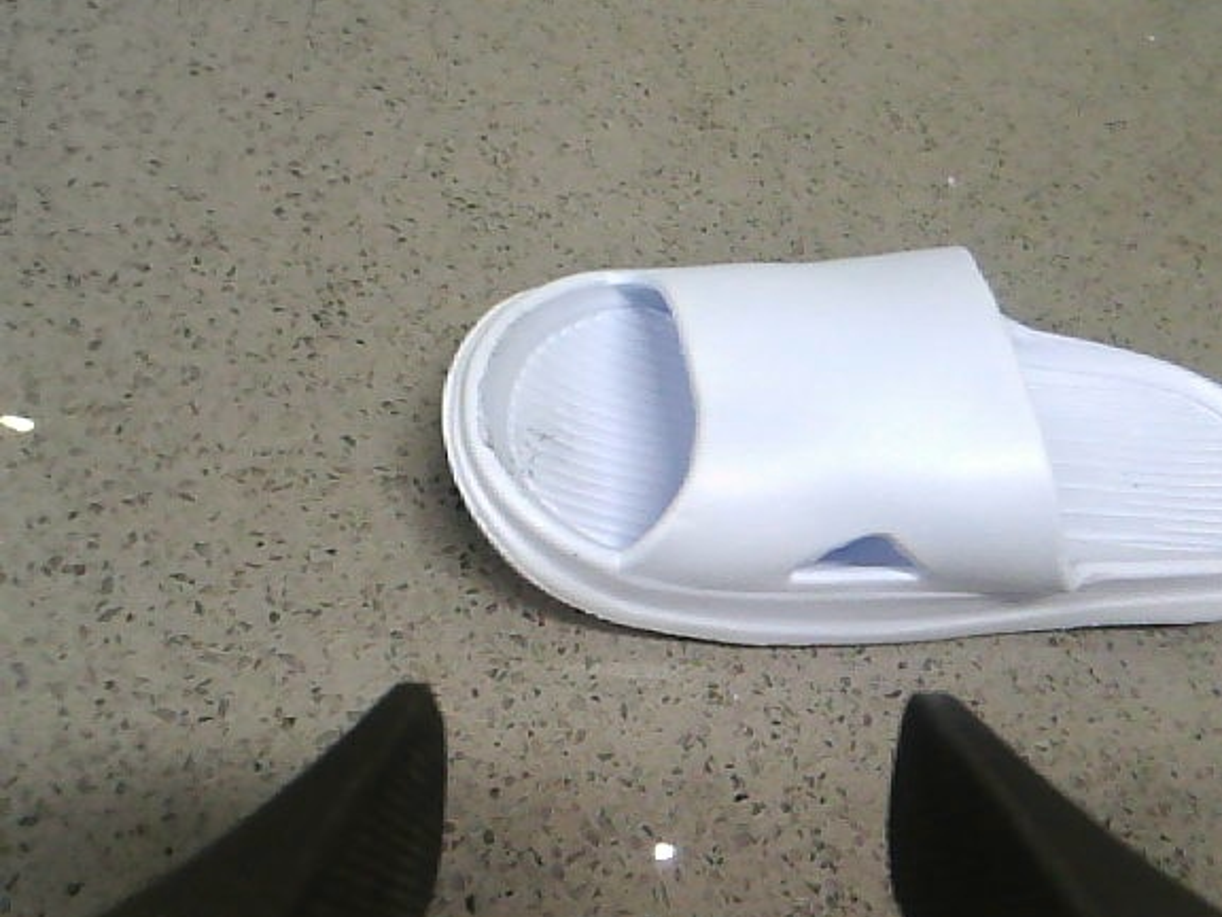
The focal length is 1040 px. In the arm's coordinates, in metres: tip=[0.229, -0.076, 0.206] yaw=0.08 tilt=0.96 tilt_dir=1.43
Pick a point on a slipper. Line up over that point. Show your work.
Slipper: at (747, 453)
Where the gripper would land: (500, 912)
Gap right in the picture ≈ 0.034 m
Gap up in the picture ≈ 0.083 m
Picture right, in the arm's axes = (cos(yaw), sin(yaw)) = (cos(0.08), sin(0.08)) = (0.997, 0.080)
Picture up, in the arm's axes = (-sin(yaw), cos(yaw)) = (-0.080, 0.997)
Move = gap right × picture right + gap up × picture up = 0.034 × (0.997, 0.080) + 0.083 × (-0.080, 0.997) = (0.027, 0.085) m
New position = tip + move = (0.229, -0.076) + (0.027, 0.085) = (0.256, 0.009) m
Length of the move = √(0.027² + 0.085²) = 0.089 m
Lined up before the move (within 0.02 m)? 0.089 ≥ 0.02, so no
